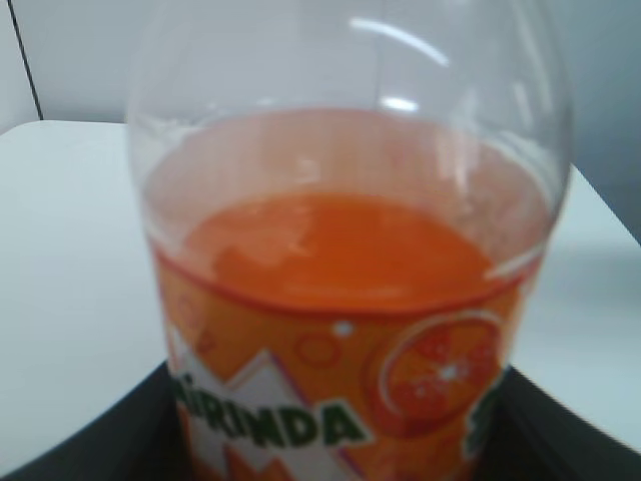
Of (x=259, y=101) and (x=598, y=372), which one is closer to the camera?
(x=598, y=372)

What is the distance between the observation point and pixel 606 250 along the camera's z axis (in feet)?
1.055

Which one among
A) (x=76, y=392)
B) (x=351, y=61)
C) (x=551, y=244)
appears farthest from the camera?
(x=351, y=61)

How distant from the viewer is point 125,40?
46.6 centimetres

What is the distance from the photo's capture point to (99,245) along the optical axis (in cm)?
31.6

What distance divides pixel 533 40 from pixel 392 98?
129 millimetres

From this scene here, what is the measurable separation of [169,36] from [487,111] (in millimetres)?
292

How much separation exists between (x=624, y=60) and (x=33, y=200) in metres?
0.491

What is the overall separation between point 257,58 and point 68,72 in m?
0.217

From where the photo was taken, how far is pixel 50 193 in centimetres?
37.2

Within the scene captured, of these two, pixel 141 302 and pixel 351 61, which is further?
pixel 351 61

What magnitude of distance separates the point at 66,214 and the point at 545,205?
0.345m

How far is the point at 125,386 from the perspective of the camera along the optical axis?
221mm

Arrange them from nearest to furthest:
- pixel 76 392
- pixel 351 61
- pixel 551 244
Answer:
pixel 76 392, pixel 551 244, pixel 351 61

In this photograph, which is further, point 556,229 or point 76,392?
point 556,229

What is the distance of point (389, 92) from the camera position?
42.5 centimetres

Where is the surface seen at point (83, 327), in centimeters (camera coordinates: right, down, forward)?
(-12.0, 5.2, 25.2)

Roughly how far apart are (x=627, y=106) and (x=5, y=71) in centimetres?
57.6

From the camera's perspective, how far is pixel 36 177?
395mm

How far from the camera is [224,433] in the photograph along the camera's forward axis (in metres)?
0.064

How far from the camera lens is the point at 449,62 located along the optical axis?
17.17 inches

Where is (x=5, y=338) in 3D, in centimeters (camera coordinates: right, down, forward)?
(-15.5, 5.6, 24.5)

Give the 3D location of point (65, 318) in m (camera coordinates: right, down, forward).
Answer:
(-0.132, 0.049, 0.258)
